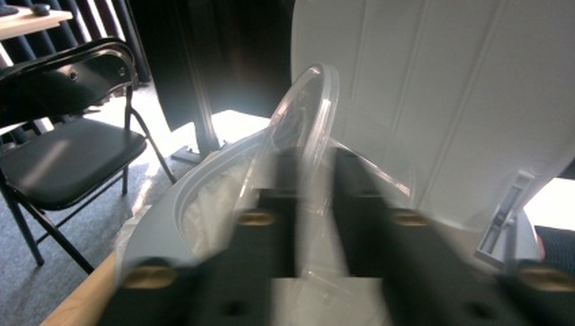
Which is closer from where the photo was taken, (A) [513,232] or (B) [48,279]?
(A) [513,232]

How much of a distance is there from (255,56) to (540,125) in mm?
1355

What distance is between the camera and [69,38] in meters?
1.756

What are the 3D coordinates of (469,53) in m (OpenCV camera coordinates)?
(0.089, -0.054, 0.143)

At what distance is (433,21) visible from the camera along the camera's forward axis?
0.148 metres

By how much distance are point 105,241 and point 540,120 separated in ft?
4.510

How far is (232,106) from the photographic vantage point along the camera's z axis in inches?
64.09

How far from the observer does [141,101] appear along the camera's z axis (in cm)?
206.0

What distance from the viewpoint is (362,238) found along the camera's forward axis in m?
0.082

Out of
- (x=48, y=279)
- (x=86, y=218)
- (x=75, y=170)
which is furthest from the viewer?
(x=86, y=218)

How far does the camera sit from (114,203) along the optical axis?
4.348 feet

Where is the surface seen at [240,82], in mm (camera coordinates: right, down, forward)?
(-238, -415, 1504)

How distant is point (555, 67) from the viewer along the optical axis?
12.4cm

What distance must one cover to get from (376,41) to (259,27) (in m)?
1.229

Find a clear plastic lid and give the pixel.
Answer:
(305, 136)

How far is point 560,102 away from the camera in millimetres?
127

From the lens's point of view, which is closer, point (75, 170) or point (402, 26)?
point (402, 26)

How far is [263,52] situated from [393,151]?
126.3 centimetres
